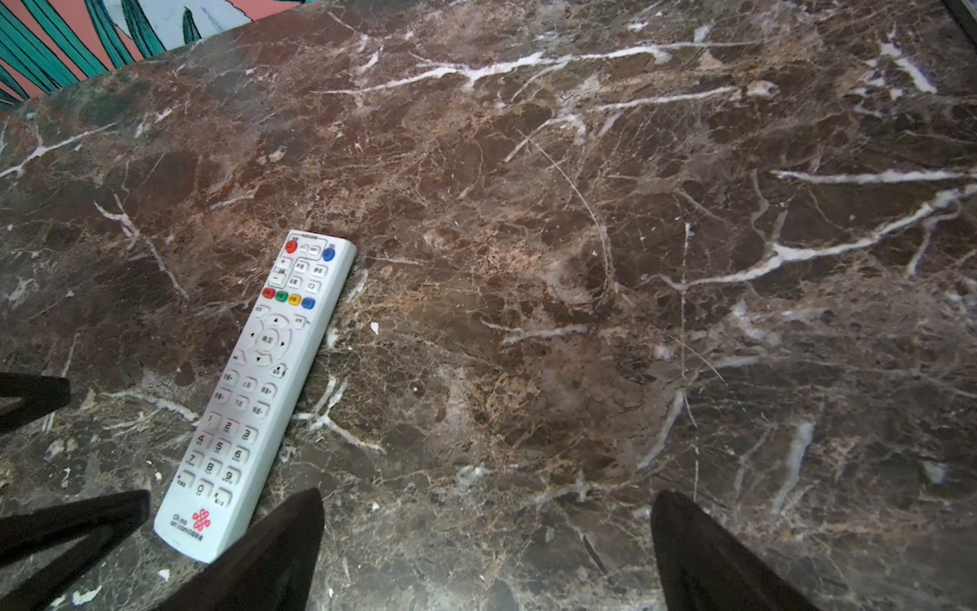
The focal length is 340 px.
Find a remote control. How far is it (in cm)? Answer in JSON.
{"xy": [205, 512], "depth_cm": 18.7}
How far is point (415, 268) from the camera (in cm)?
22.6
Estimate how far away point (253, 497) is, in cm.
19.3
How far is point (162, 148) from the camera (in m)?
0.318
